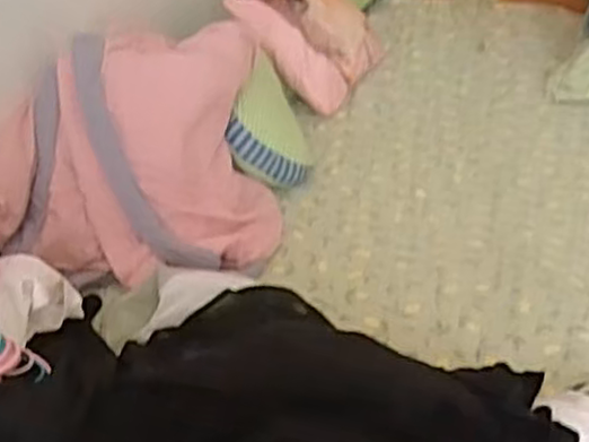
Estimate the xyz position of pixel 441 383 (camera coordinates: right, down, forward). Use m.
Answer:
(0.135, 0.153, 0.756)

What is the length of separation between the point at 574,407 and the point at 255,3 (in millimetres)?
978

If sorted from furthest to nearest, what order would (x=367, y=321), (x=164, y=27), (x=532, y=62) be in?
(x=532, y=62), (x=164, y=27), (x=367, y=321)

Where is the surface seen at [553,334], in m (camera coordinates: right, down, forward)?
(0.350, 0.158, 1.141)

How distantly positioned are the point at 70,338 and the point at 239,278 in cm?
25.4

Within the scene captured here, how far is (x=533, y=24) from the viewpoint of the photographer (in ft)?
6.506

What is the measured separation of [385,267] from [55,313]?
0.517 meters

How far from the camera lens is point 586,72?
1.643 meters

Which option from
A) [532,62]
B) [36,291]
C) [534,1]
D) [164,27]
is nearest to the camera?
[36,291]

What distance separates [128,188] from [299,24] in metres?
0.560

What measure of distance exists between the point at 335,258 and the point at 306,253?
47mm

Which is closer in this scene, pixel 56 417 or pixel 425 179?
pixel 56 417

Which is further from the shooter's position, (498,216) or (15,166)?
(498,216)

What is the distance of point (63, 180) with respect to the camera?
1229mm

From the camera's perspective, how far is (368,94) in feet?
5.517

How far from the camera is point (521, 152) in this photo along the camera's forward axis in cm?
150.3

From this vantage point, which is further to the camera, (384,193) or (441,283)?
(384,193)

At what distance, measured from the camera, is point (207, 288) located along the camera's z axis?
1.051m

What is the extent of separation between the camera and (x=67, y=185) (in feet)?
4.023

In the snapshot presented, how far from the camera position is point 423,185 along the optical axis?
1431mm

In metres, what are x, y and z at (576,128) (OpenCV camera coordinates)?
(0.504, -0.162, 1.567)

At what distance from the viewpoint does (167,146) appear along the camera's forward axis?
1.239 meters

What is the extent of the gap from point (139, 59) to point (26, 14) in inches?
7.90
